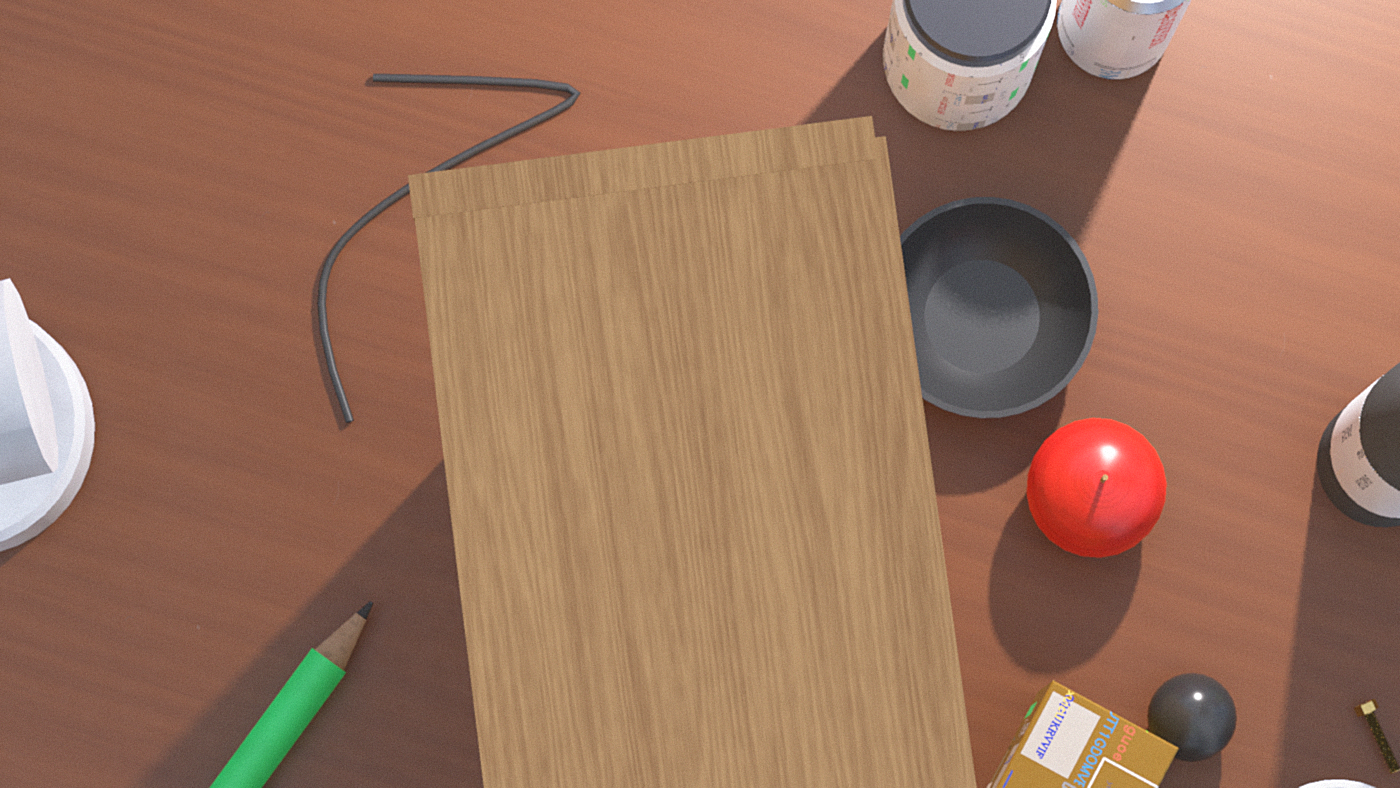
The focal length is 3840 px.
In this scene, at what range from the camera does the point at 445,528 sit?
69.05 inches

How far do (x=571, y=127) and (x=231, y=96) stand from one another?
0.520 feet

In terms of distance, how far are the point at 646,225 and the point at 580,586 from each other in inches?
4.66

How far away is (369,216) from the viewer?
1771 millimetres

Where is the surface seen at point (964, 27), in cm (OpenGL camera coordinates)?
(11.3, 15.7, -164.8)

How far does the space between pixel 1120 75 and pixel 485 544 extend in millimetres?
638

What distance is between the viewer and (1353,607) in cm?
174.8

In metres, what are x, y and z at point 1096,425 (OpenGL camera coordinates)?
(0.177, -0.014, -1.714)

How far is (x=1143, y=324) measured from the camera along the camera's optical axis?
176.7 centimetres

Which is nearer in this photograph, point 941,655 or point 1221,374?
point 941,655

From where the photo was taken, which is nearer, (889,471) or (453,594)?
(889,471)

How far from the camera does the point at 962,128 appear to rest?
177.0 cm

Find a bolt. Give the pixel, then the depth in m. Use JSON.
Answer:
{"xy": [1377, 732], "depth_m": 1.733}

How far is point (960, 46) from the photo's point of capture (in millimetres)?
1647

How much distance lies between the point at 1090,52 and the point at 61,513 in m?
0.513

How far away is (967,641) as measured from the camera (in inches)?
68.76

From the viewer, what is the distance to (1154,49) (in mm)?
1734
